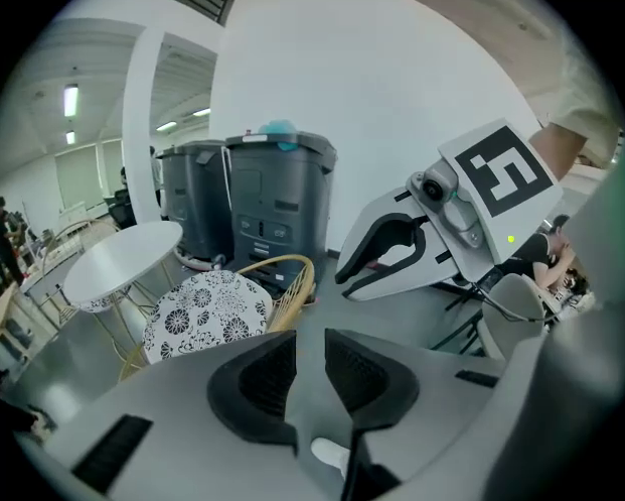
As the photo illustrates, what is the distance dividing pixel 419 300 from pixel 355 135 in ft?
4.911

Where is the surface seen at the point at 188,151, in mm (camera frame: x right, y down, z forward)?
(-791, -636, 713)

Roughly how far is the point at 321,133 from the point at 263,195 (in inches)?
33.65

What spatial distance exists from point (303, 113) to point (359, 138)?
0.525m

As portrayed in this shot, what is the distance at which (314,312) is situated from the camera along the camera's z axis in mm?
1035

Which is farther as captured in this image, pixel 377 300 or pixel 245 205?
pixel 377 300

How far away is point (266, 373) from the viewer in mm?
62

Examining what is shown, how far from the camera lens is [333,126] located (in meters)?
1.042

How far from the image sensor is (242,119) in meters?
1.071

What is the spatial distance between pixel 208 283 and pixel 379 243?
59.9cm

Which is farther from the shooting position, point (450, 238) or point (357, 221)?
point (357, 221)

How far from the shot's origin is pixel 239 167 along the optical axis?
699 millimetres

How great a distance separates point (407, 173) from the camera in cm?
102.4

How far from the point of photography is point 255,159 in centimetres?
64.7

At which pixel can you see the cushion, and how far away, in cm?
(207,306), 44.2 cm

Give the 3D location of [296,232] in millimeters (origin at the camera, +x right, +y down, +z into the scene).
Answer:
(-85, -96, 797)

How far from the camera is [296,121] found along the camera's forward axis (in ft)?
3.533
